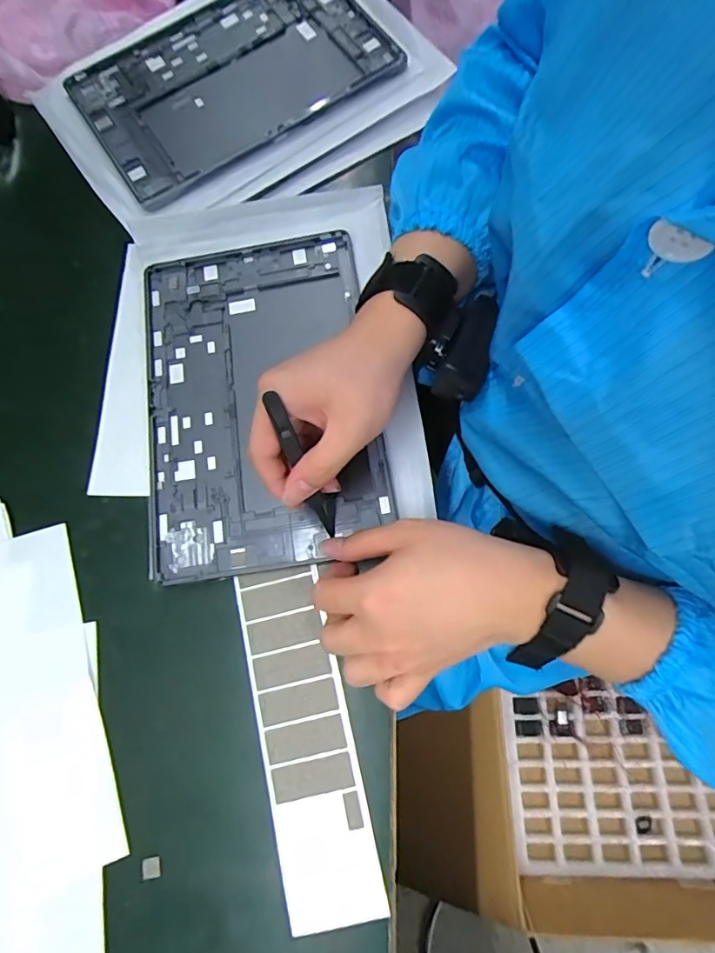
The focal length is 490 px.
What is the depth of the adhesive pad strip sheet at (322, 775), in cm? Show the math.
Opposite edges: (270, 573), (341, 928)
Actual size ≈ 22.5 cm
Apparent size = sqrt((341 - 270)^2 + (928 - 573)^2) = 362 px
Depth = focal length * actual size / apparent size = 490 * 22.5 / 362 = 30.5 cm
